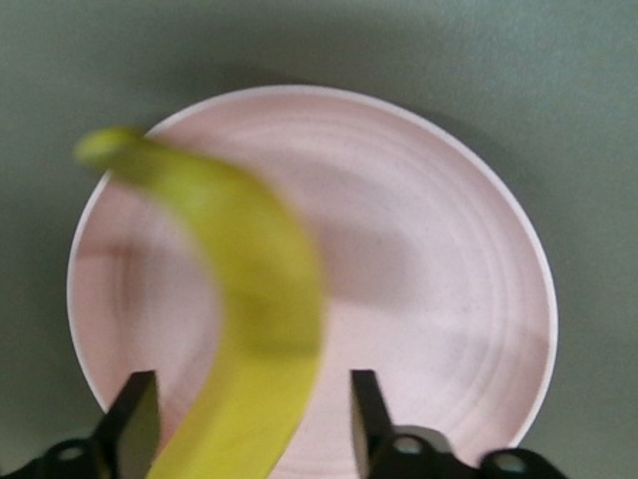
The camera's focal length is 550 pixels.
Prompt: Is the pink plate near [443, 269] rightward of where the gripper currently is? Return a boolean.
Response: true

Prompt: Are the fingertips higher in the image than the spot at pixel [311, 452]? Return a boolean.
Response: true

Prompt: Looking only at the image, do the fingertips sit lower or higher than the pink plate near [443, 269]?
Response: lower

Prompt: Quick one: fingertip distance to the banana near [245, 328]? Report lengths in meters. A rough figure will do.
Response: about 0.05 m

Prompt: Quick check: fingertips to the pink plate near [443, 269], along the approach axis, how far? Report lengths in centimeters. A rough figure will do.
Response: about 6 cm

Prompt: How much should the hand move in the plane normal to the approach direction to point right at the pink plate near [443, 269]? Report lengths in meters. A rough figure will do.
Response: right 0.07 m, up 0.03 m

